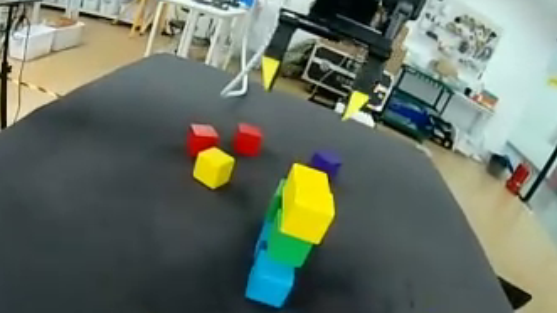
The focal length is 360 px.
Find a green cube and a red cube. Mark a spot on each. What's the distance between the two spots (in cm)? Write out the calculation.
Green cube: at (288, 251), depth ≈ 26.9 cm
Red cube: at (248, 138), depth ≈ 45.8 cm
Gap across the image ≈ 13.5 cm
Depth gap = 45.8 − 26.9 = 18.9 cm
Distance = √(gap across the image² + depth gap²) = √(13.5² + 18.9²) = 23.2 cm
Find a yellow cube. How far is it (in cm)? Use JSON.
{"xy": [307, 214], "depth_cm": 24.9}
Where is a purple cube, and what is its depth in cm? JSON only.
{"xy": [330, 159], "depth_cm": 49.0}
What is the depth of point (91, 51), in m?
2.65
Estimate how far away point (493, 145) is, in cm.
458.9
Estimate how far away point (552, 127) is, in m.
3.77
